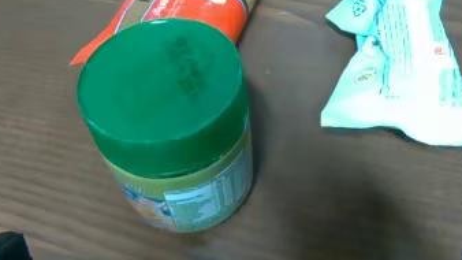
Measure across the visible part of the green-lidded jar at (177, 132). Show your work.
Physical size ≈ 9.6 cm
Edges: (139, 25), (211, 225)
Size in pixels = sqrt((211 - 139)^2 + (225 - 25)^2) = 213 px
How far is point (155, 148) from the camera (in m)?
0.157
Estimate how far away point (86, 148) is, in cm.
25.3
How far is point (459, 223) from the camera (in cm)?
21.3
